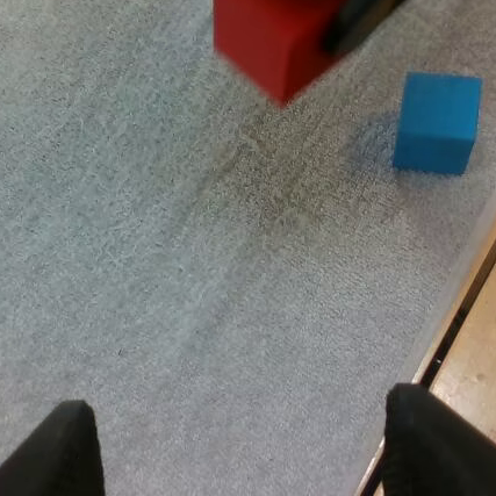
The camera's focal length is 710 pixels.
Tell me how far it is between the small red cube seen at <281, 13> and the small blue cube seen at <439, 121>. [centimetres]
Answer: Around 17.4 centimeters, point to point.
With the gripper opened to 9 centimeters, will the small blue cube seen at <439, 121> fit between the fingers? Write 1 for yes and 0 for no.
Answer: 1
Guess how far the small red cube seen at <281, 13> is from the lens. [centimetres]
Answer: About 23.7 centimeters from the camera.
